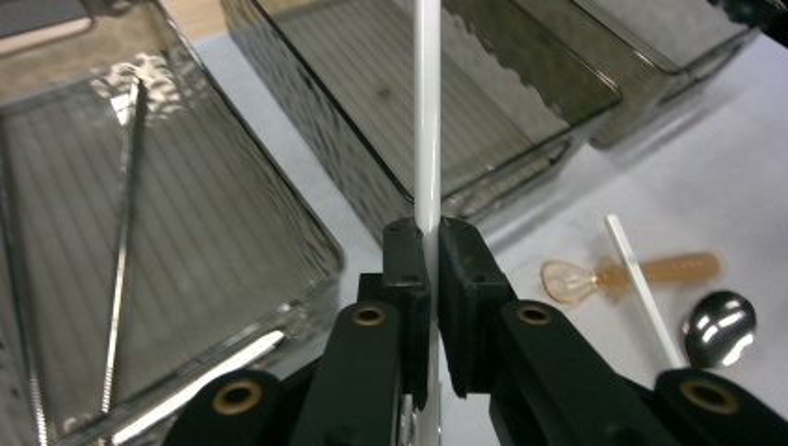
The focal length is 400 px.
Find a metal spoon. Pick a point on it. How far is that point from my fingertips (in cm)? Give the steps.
Where the fingertips would meet: at (428, 249), depth: about 11.4 cm
Metal spoon: at (718, 329), depth: about 23.3 cm
Forward = object depth - fingertip depth = 23.3 - 11.4 = 11.9 cm
Right of the fingertips: about 18.0 cm
Down from the fingertips: about 5.5 cm
Straight-line distance = sqrt(forward^2 + right^2 + down^2) = sqrt(11.9^2 + 18.0^2 + 5.5^2) = 22.3 cm
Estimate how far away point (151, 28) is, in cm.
28.9
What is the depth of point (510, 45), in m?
0.284
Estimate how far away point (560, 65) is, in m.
0.257
